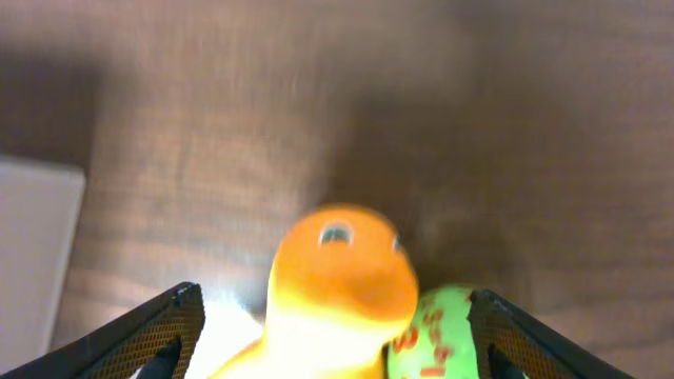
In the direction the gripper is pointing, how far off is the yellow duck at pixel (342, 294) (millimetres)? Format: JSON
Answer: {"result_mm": 23}
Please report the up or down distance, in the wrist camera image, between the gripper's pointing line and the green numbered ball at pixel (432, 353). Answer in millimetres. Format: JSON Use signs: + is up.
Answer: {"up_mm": -40}
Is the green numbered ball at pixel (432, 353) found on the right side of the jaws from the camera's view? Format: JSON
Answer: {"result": true}
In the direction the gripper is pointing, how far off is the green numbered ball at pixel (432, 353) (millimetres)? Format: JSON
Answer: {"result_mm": 20}
